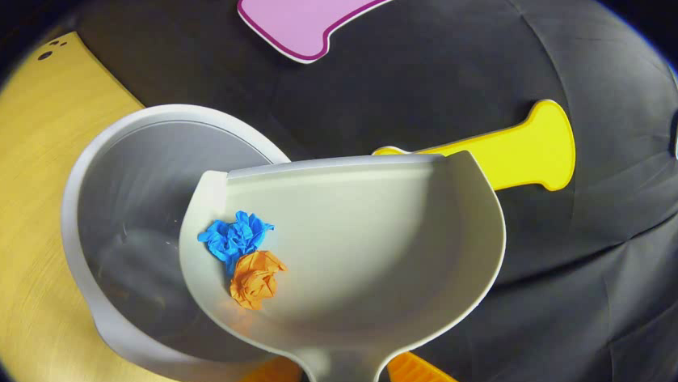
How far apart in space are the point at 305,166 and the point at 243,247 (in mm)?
79

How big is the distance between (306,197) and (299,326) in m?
0.10

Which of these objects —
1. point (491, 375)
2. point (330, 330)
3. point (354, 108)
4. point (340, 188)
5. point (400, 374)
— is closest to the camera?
point (400, 374)

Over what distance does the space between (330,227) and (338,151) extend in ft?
0.69

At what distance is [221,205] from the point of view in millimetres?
185

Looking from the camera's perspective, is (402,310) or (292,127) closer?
(402,310)

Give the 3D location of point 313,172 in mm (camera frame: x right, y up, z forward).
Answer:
(-19, 16, 191)

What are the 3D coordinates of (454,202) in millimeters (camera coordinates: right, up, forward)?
(84, -7, 175)

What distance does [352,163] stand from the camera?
0.617 ft

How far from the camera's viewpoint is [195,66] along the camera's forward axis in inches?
12.35

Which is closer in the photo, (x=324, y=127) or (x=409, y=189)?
(x=409, y=189)

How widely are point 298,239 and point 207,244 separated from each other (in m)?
0.06

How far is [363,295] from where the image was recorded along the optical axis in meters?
0.15

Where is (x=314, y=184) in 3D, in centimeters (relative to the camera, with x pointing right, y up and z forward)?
(-1.8, 0.6, 19.0)

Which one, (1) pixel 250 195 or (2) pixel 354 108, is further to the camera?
(2) pixel 354 108

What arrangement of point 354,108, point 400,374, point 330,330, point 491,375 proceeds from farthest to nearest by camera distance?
point 491,375, point 354,108, point 330,330, point 400,374

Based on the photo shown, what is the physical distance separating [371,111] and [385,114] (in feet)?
0.07

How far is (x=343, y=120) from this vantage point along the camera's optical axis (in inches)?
13.53

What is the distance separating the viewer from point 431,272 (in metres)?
0.15

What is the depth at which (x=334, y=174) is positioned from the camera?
0.627 feet

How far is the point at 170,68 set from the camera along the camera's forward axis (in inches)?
12.43

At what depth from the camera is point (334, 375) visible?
3.34 inches

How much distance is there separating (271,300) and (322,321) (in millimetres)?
37
